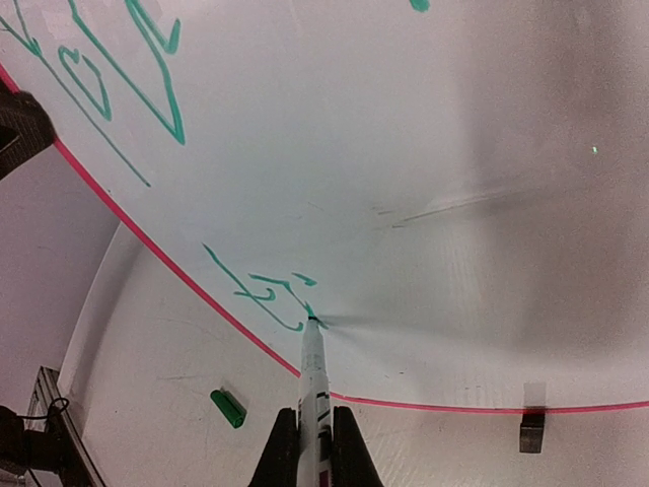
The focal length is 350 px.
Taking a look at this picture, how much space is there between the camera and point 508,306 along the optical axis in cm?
9.5

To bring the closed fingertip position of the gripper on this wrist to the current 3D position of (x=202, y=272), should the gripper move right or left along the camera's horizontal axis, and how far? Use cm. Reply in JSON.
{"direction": "left", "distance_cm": 5.0}

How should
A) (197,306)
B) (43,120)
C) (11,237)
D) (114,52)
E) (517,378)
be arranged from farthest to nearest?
1. (11,237)
2. (197,306)
3. (517,378)
4. (43,120)
5. (114,52)

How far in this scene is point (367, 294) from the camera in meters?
0.114

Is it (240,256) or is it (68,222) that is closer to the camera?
(240,256)

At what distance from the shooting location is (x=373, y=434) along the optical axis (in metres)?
0.210

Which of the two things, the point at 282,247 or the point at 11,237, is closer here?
the point at 282,247

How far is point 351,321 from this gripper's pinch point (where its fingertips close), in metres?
0.045

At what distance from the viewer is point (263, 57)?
6.1 cm

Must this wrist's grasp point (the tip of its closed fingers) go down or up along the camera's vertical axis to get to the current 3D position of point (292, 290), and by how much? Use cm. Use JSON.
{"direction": "up", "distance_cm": 3.4}

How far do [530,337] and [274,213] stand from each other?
96 millimetres

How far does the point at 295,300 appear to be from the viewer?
0.436 feet

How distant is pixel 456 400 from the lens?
6.67 inches

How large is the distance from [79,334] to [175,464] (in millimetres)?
362

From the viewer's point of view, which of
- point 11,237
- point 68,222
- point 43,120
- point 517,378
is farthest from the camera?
point 68,222

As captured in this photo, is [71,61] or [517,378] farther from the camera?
[517,378]

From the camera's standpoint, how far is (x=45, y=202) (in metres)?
0.479

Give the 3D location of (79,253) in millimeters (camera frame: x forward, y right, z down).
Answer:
(540, -435, 15)

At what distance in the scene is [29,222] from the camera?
1.509 ft

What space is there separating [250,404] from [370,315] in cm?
19.9

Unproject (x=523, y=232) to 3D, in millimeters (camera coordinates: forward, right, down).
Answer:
(73, 49, -3)

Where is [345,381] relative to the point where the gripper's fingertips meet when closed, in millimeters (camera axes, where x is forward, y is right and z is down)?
(101, 15, 30)

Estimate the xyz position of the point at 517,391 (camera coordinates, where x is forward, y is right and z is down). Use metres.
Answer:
(0.141, 0.098, 0.071)

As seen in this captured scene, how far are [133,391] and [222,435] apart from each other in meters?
0.169

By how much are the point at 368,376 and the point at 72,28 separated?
0.633 feet

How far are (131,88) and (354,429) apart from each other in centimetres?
10.5

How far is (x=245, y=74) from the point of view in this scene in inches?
2.58
